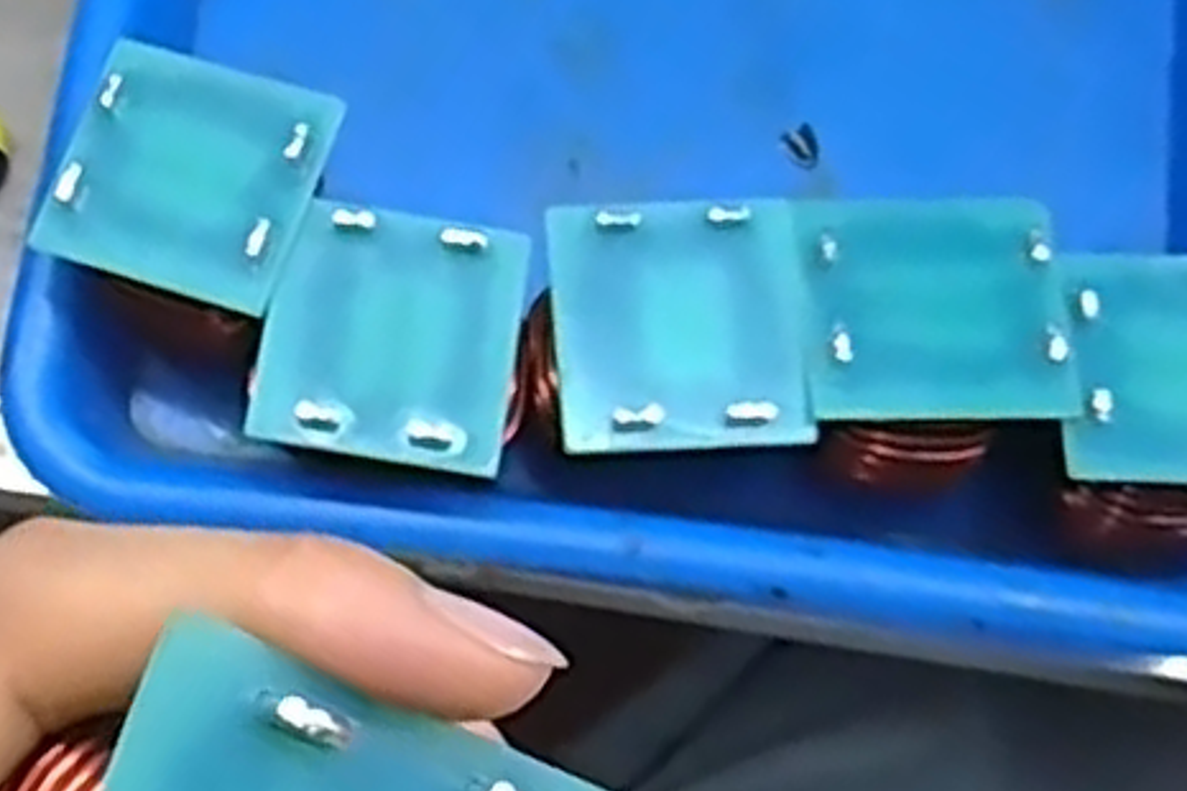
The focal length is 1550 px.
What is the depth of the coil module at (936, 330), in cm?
29.4
